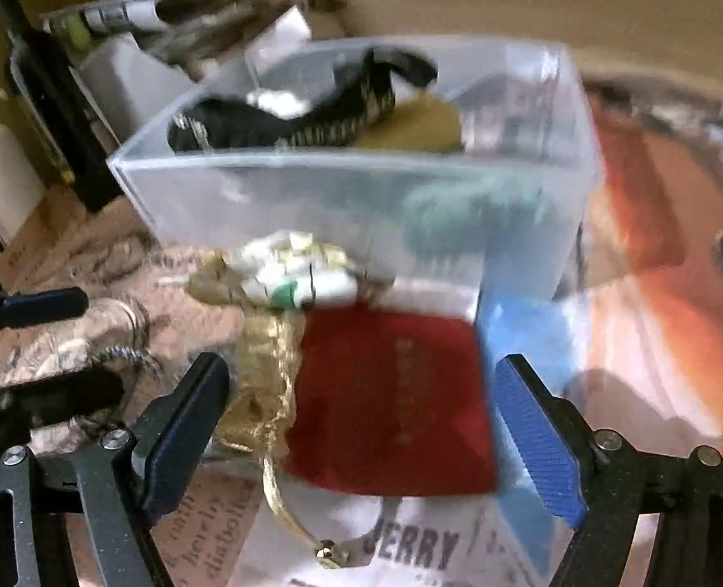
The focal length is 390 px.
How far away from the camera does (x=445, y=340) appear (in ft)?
0.51

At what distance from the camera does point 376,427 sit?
0.13 meters

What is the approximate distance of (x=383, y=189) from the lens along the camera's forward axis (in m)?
0.15

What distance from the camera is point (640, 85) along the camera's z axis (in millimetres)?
256

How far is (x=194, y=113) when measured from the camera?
0.16m

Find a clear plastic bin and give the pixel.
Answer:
[346,194]

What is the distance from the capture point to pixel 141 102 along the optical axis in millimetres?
298

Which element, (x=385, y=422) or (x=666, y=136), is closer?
(x=385, y=422)

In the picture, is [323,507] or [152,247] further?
[152,247]

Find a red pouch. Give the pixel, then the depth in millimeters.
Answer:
[396,397], 137 millimeters

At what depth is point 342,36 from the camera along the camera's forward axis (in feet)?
1.08

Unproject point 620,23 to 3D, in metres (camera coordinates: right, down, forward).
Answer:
(0.231, -0.230, 0.222)

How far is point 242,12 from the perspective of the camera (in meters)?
0.29

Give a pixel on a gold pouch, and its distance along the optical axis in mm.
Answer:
[261,379], 130 mm

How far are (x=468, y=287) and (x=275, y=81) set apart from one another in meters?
0.25

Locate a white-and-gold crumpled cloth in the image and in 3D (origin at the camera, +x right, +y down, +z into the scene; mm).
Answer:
[294, 271], at (-26, -8, 146)

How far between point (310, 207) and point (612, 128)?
10.20 inches

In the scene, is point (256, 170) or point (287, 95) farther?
point (287, 95)

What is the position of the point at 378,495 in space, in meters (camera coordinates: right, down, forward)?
(0.005, 0.067, 0.116)

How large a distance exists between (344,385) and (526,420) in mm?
68

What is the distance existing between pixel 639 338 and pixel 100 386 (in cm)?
22.0
